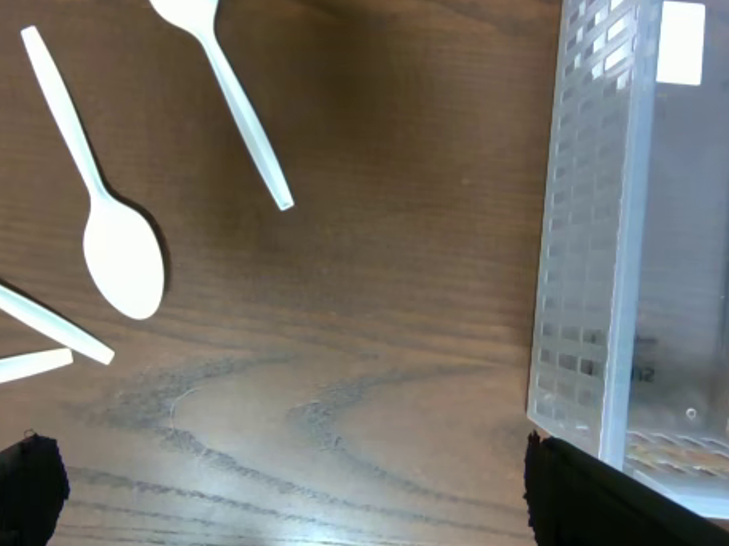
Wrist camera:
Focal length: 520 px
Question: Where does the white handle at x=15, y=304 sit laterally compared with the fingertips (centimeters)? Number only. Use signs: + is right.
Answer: -14.7

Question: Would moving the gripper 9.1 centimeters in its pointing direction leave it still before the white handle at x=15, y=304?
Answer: yes

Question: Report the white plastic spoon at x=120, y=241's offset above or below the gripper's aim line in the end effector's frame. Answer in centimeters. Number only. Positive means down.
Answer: 2.9

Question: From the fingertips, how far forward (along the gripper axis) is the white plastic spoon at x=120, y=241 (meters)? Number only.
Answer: 0.186

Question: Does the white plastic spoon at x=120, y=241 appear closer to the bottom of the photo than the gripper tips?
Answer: no

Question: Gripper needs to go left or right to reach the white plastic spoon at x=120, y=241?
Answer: left

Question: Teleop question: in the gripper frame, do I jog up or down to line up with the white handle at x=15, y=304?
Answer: down

